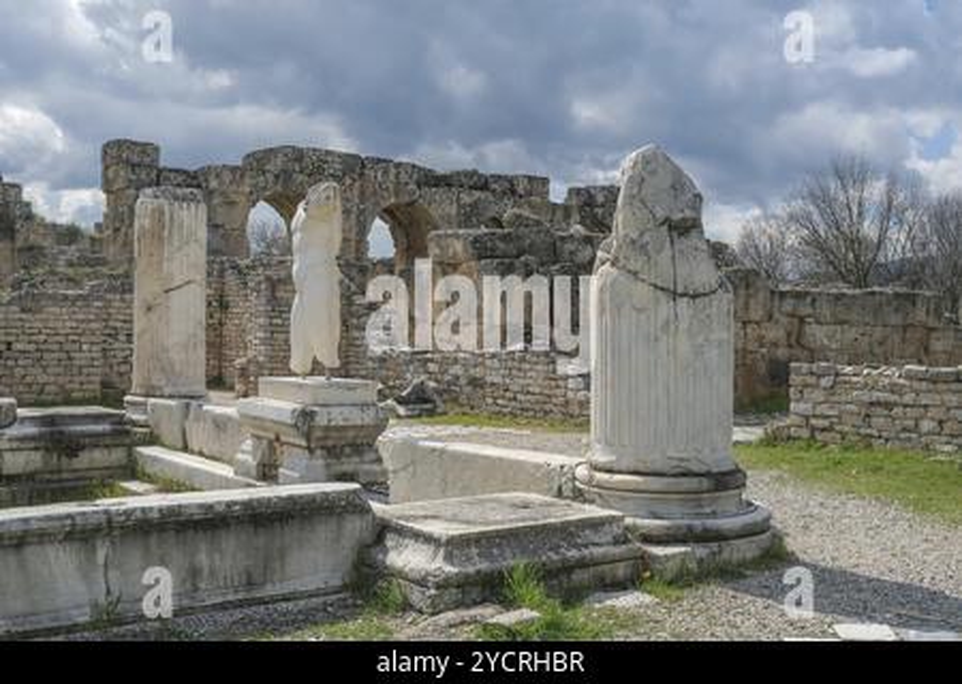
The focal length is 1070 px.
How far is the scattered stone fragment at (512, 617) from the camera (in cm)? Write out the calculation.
Endpoints: (484, 623), (539, 612)
True span ~ 23.3 cm
Apparent span = sqrt((539 - 484)**2 + (623 - 612)**2) = 56 px
Distance = focal length * true span / apparent span = 1070 * 23.3 / 56 = 445.2 cm
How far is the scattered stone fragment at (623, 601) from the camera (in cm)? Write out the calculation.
Endpoints: (588, 602), (658, 598)
True span ~ 32.4 cm
Apparent span = sqrt((658 - 588)**2 + (602 - 598)**2) = 70 px
Distance = focal length * true span / apparent span = 1070 * 32.4 / 70 = 495.3 cm
